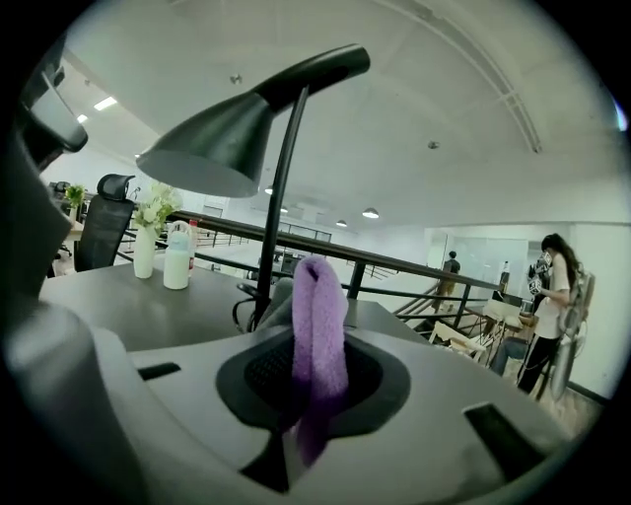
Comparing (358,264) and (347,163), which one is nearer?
(358,264)

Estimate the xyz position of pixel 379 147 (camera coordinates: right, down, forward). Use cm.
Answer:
(158.4, -252.3, 312.3)

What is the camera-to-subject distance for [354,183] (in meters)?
5.110

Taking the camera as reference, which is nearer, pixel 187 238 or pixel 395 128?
pixel 187 238

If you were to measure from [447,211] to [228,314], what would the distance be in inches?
184.20

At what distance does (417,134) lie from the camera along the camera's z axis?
2.310m

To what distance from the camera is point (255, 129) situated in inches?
5.20

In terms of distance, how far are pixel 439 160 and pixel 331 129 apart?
276.4cm

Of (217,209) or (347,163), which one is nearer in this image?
(347,163)

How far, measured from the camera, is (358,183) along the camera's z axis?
505.7 centimetres

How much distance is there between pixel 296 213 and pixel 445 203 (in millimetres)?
6225

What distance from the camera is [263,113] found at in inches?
5.24

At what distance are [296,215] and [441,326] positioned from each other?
737.6cm

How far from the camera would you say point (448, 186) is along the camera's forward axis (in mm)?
2942

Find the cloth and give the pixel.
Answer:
(317, 336)

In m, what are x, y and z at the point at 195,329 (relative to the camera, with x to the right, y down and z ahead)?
(-0.275, 0.187, 0.262)

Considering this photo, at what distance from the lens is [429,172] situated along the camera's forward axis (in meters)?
3.313

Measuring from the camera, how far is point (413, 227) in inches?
173.46
